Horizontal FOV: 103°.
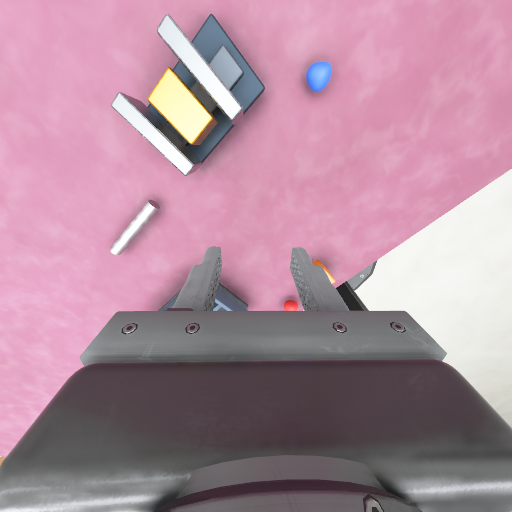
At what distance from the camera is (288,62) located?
26.1 cm

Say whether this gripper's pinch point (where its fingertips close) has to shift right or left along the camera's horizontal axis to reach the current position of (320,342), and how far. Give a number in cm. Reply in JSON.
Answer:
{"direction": "right", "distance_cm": 2.0}

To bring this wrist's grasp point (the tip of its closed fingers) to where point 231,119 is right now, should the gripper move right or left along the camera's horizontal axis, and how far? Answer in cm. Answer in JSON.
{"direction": "left", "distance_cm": 2.6}

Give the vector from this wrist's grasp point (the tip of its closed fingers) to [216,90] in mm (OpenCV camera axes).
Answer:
(-40, -167, 39)

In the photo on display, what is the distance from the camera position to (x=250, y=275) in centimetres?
41.4

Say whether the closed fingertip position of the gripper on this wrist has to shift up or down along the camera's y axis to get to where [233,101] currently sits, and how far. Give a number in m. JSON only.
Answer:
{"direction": "up", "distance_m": 0.160}

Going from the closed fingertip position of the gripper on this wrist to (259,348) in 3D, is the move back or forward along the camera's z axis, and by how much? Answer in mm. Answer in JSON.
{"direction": "back", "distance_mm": 102}

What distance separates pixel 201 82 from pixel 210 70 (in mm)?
13

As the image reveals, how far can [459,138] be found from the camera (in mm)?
311

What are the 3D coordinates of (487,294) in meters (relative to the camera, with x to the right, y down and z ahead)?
(1.838, 0.306, 1.612)

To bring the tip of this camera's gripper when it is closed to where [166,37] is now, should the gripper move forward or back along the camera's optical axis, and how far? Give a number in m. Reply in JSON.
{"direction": "forward", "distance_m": 0.020}

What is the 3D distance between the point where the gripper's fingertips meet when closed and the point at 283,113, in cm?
24.0

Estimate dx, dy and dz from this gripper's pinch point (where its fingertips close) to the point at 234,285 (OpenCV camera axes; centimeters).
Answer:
(-4.5, 6.0, 26.0)

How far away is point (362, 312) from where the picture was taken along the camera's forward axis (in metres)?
0.077

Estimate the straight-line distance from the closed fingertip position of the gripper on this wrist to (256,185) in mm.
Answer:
204

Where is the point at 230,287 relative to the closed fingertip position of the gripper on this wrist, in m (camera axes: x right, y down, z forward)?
(-0.054, 0.065, 0.262)

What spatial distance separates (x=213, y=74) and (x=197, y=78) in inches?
0.64

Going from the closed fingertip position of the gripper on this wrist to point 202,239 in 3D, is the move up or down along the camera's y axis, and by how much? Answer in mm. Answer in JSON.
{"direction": "up", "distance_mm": 32}

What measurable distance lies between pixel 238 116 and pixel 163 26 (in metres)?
0.092

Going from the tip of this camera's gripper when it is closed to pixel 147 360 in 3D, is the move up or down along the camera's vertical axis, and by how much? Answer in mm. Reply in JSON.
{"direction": "down", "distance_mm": 29}
